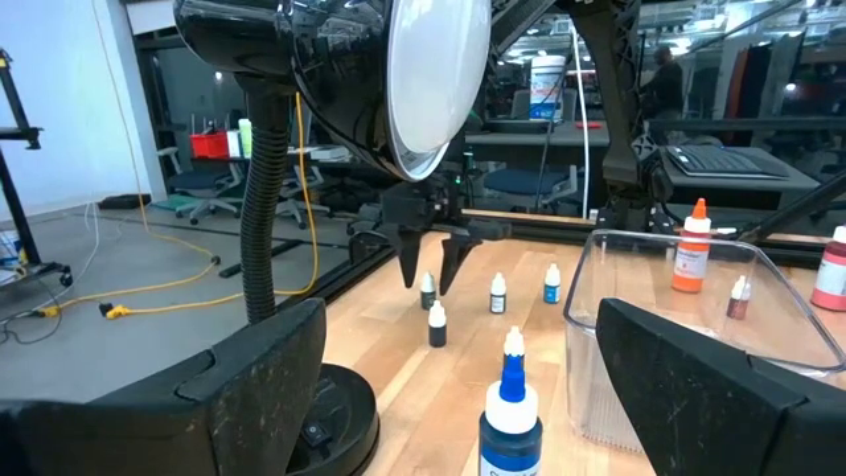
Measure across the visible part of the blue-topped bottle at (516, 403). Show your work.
True span ~ 2.6 cm
Edges: (487, 402), (537, 404)
Apparent span = sqrt((537 - 487)**2 + (404 - 402)**2) = 50 px
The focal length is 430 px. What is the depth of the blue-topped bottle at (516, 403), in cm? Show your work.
Depth = focal length * true span / apparent span = 430 * 2.6 / 50 = 22.4 cm
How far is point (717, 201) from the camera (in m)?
0.795
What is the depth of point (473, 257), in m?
0.685
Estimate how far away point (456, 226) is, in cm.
48.4
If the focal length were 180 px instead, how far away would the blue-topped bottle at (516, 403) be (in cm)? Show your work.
Depth = focal length * true span / apparent span = 180 * 2.6 / 50 = 9.4 cm
